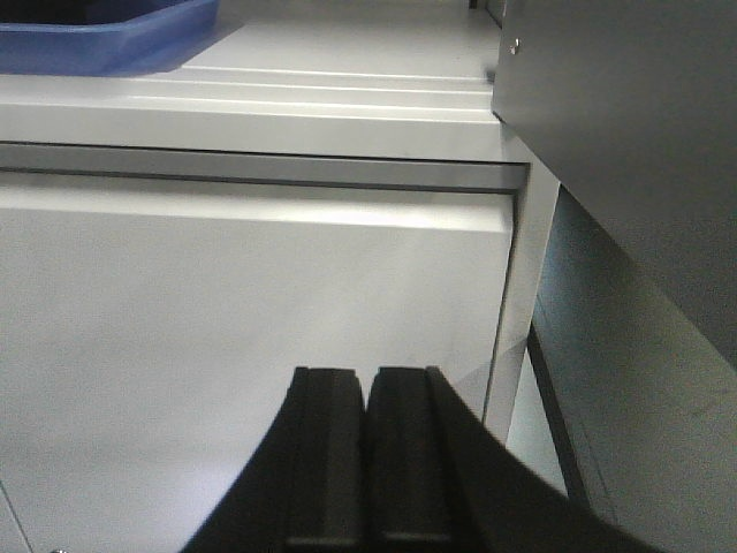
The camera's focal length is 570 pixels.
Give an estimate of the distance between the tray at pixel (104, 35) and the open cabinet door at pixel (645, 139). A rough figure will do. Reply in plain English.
That's roughly 295 millimetres.
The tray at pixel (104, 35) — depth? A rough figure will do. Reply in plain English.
Its depth is about 329 millimetres.
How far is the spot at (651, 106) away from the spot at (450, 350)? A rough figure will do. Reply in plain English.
That's roughly 253 millimetres.
